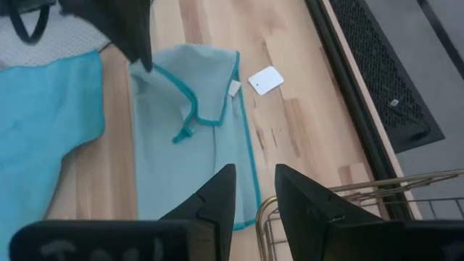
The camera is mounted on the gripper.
Give your best guess for how wide the small white card near (266,81) is.
Answer:
36 millimetres
distance from the small white card near (266,81) to the pale blue towel near (197,145)?
Answer:
150 millimetres
